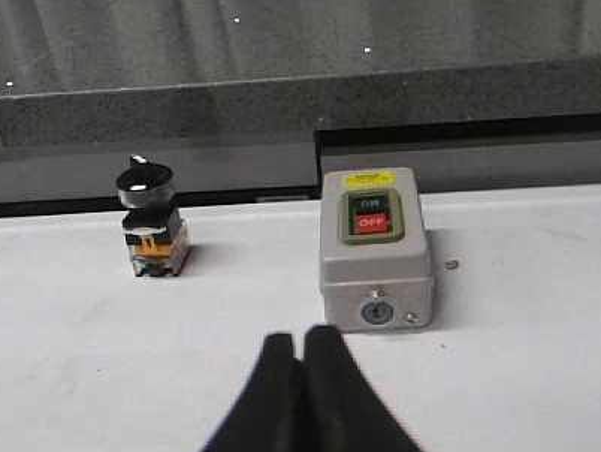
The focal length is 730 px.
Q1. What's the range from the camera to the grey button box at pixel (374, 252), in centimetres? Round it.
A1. 37

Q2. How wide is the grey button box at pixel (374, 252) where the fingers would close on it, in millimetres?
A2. 57

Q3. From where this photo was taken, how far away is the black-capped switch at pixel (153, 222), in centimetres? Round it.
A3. 44

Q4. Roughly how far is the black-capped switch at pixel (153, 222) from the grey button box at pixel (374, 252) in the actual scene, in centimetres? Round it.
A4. 15

